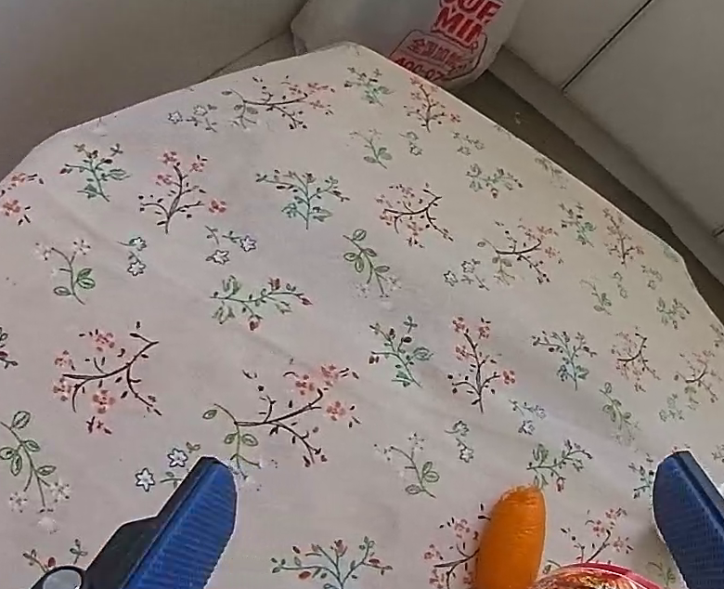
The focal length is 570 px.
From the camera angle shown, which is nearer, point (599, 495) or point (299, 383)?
point (299, 383)

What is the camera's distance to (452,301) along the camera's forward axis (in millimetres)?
349

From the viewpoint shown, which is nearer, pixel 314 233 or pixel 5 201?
pixel 5 201

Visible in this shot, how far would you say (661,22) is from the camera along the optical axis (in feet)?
2.380

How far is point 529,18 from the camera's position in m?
0.835

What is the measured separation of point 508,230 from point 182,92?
0.248m

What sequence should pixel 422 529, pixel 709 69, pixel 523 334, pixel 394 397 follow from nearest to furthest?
pixel 422 529, pixel 394 397, pixel 523 334, pixel 709 69

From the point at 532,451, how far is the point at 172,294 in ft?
0.725

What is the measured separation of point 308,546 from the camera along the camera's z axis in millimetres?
246

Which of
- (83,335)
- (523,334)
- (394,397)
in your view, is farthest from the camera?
(523,334)

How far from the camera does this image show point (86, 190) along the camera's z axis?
28.3cm

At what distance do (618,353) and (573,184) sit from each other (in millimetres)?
160

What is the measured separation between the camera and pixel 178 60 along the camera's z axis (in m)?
0.593

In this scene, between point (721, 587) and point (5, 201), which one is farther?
point (5, 201)

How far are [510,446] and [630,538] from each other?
11.2 centimetres

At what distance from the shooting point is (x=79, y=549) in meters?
0.205

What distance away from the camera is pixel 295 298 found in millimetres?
308

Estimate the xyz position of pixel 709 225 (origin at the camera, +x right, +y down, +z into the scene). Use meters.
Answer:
(0.642, -0.136, 0.918)

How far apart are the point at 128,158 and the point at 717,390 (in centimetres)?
49.2

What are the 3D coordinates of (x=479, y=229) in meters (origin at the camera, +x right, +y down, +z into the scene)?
(0.081, -0.045, 0.390)

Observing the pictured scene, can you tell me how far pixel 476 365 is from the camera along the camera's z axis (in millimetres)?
334

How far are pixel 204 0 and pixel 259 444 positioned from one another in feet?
1.617

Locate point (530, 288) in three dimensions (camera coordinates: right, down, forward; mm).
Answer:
(116, -5, 383)
